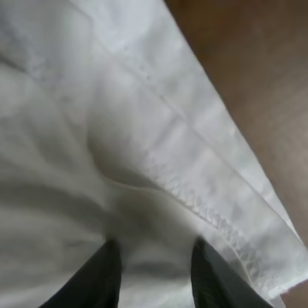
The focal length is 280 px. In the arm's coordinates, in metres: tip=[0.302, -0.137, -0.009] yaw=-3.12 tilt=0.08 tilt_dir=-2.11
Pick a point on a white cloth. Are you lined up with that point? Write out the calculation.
White cloth: at (56, 128)
Spot straight below the gripper: (155, 254)
Offset right in the image: about -0.028 m
Offset up in the image: about 0.045 m
Image right, in the arm's axes = (cos(yaw), sin(yaw)) = (cos(-3.12), sin(-3.12)) = (-1.000, -0.022)
Image up, in the arm's axes = (-sin(yaw), cos(yaw)) = (0.022, -1.000)
Move = offset right * image right + offset up * image up = -0.028 * (-1.000, -0.022) + 0.045 * (0.022, -1.000) = (0.029, -0.044) m
Target = tip + move = (0.302, -0.137) + (0.029, -0.044) = (0.331, -0.181) m
Distance to move = sqrt(0.029^2 + (-0.044)^2) = 0.053 m
Lined up (within 0.02 m)? 0.053 >= 0.02, so no
